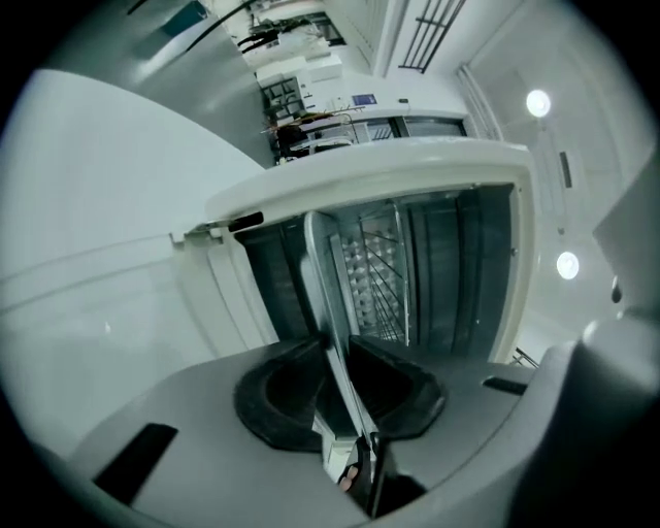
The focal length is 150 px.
Prompt: In terms of distance from the camera, does the spot at pixel (392,132) exceed the spot at pixel (235,141)?
Response: yes

Prompt: Depth reading at the spot at pixel (265,145)? (Unit: feet)
Response: 6.8ft

Prompt: How far is the spot at pixel (263,154) from me, looking through this camera? (Unit: feet)
Response: 6.5ft

